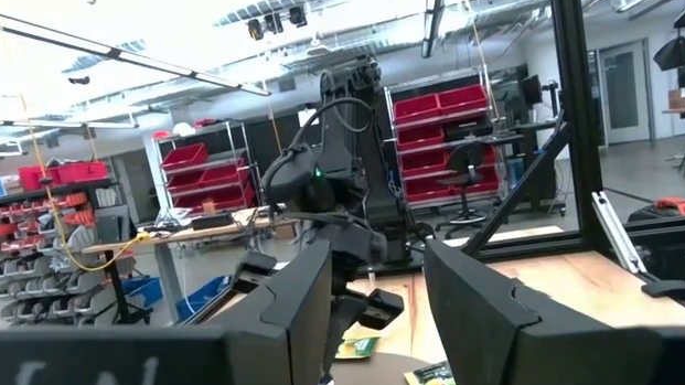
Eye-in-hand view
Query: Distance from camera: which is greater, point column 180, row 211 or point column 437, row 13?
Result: Point column 437, row 13.
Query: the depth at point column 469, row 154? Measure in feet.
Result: 11.9 feet.
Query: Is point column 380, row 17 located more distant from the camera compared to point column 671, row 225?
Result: Yes.
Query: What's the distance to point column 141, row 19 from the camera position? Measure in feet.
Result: 11.6 feet.
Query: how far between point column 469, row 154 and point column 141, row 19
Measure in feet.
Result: 11.6 feet.
